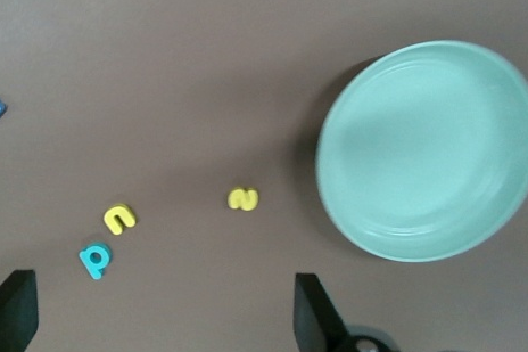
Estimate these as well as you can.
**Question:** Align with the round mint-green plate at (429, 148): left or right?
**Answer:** Right.

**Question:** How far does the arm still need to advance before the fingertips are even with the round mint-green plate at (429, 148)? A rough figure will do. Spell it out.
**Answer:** Twenty-three centimetres.

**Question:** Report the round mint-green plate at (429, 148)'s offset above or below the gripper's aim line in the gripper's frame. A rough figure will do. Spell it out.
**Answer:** One centimetre up.

